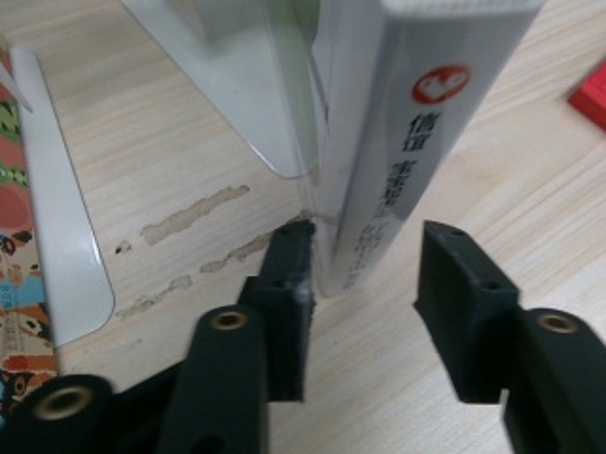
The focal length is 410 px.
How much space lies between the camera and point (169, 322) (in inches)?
6.00

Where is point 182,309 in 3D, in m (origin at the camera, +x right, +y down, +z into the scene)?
(-0.044, 0.030, 0.154)

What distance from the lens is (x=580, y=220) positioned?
0.550 ft

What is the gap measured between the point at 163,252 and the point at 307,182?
6.2cm

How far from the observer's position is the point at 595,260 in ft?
0.530

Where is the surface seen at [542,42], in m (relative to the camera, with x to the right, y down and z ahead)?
(0.124, -0.096, 0.203)

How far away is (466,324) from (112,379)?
125mm

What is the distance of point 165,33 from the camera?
19.8 centimetres

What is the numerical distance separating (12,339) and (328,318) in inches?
3.97

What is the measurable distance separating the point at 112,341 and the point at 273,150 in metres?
0.096

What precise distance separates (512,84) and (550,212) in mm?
68

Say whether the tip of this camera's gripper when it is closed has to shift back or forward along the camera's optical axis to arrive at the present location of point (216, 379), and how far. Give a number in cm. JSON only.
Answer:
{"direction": "back", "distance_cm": 5.5}

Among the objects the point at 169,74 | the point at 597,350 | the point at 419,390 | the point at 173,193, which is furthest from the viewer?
the point at 169,74

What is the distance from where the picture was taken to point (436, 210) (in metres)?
0.168

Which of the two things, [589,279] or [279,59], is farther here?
[279,59]

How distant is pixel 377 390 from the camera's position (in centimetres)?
14.4

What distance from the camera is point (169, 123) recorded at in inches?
7.16

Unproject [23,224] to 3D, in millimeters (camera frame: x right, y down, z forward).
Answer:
(-100, -1, 155)

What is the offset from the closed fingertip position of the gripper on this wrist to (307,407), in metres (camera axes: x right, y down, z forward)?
(-0.016, 0.055, 0.030)

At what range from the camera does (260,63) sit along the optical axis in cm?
19.3

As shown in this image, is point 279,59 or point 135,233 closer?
point 135,233

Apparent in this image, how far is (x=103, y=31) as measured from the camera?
0.653ft

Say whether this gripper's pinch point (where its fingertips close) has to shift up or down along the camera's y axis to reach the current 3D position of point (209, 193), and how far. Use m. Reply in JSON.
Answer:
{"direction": "up", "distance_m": 0.021}

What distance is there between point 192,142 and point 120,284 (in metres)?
0.065

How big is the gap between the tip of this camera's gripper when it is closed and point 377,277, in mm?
49

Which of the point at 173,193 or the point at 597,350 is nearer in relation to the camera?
the point at 597,350

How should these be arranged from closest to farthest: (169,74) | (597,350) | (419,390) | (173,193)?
(597,350) → (419,390) → (173,193) → (169,74)
